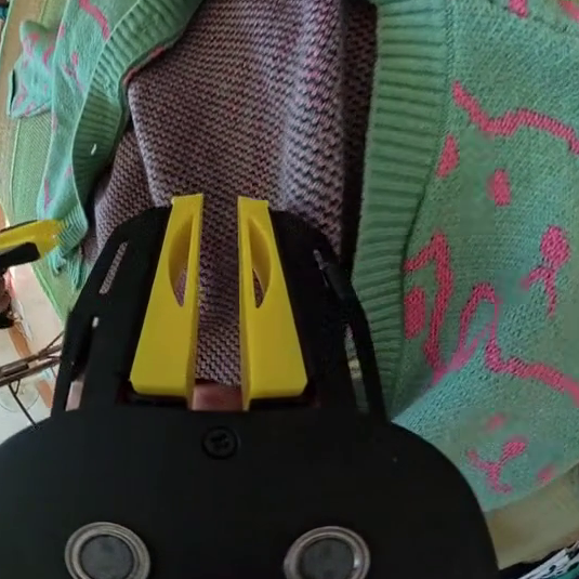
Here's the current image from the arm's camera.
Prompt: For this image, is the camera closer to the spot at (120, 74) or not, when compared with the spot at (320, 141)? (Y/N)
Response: N

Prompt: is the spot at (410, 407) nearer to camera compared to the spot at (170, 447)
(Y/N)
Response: N

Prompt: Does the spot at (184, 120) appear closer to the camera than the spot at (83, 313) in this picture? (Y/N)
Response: N

